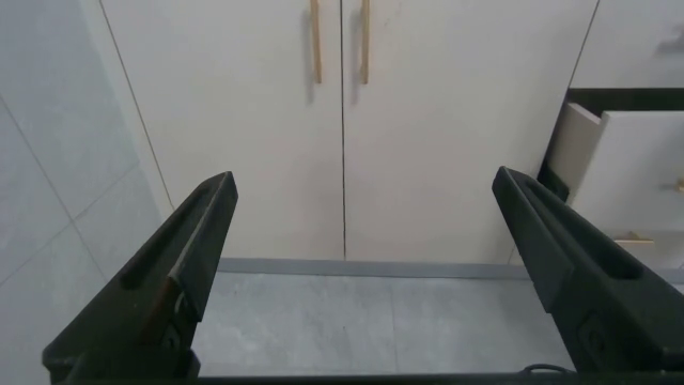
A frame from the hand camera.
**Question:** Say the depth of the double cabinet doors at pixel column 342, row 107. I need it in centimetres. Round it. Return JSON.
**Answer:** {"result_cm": 64}

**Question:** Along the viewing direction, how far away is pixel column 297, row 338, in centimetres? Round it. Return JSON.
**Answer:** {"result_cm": 83}

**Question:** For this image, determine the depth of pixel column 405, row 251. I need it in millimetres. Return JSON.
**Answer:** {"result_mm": 857}

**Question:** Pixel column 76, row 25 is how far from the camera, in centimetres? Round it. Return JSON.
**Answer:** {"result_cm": 54}

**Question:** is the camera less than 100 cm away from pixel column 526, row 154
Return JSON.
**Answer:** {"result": true}

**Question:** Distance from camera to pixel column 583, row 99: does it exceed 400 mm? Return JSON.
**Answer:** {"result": true}

